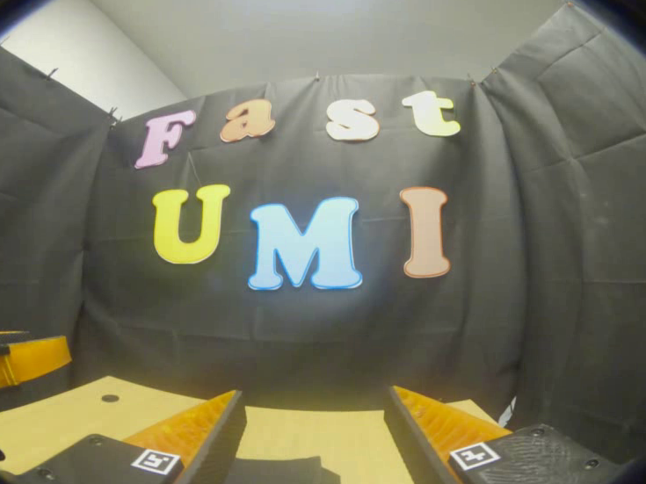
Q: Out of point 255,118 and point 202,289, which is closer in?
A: Point 202,289
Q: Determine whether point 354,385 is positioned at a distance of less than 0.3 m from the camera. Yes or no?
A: No
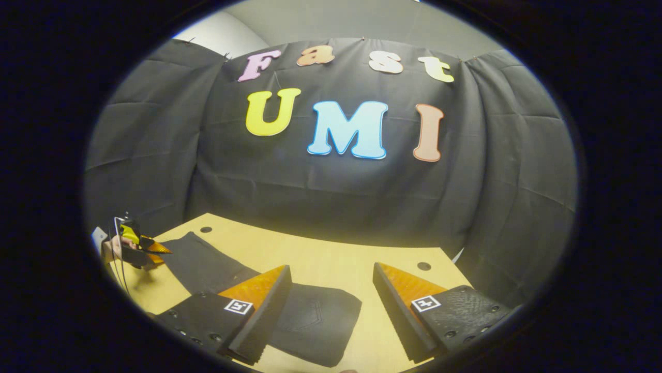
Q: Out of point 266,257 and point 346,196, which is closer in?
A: Point 266,257
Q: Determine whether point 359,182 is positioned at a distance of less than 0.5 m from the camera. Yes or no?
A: No
